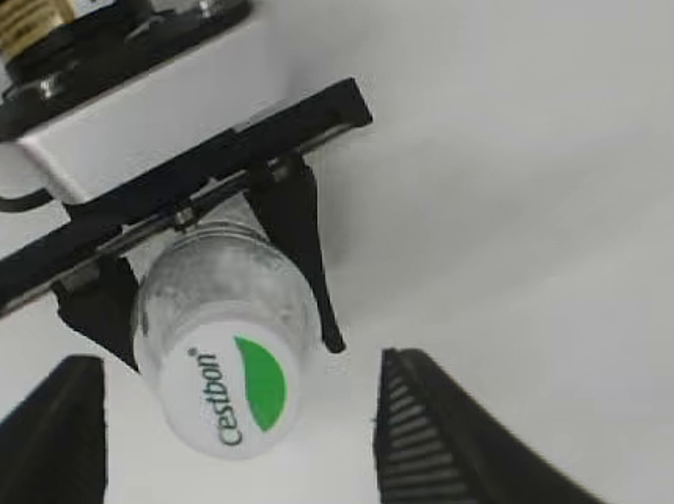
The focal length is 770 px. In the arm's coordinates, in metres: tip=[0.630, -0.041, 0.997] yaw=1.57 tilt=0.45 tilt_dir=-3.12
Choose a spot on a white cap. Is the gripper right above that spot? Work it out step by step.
White cap: at (230, 376)
Spot straight below the gripper: (245, 378)
Error right in the picture ≈ -0.003 m
Error up in the picture ≈ 0.001 m
Picture right, in the arm's axes = (cos(yaw), sin(yaw)) = (cos(1.57), sin(1.57)) = (0.001, 1.000)
Picture up, in the arm's axes = (-sin(yaw), cos(yaw)) = (-1.000, 0.001)
Move = error right · picture right + error up · picture up = -0.003 · (0.001, 1.000) + 0.001 · (-1.000, 0.001) = (-0.001, -0.003) m
Goal = tip + move = (0.630, -0.041) + (-0.001, -0.003) = (0.629, -0.044) m
Length of the move = √((-0.001)² + (-0.003)²) = 0.003 m
Lined up (within 0.02 m)? 0.003 < 0.02, so yes
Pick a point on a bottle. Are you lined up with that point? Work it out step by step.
Bottle: at (227, 314)
Spot straight below the gripper: (245, 378)
Error right in the picture ≈ -0.003 m
Error up in the picture ≈ 0.013 m
Picture right, in the arm's axes = (cos(yaw), sin(yaw)) = (cos(1.57), sin(1.57)) = (0.001, 1.000)
Picture up, in the arm's axes = (-sin(yaw), cos(yaw)) = (-1.000, 0.001)
Move = error right · picture right + error up · picture up = -0.003 · (0.001, 1.000) + 0.013 · (-1.000, 0.001) = (-0.013, -0.003) m
Goal = tip + move = (0.630, -0.041) + (-0.013, -0.003) = (0.617, -0.044) m
Length of the move = √((-0.013)² + (-0.003)²) = 0.013 m
Lined up (within 0.02 m)? 0.013 < 0.02, so yes
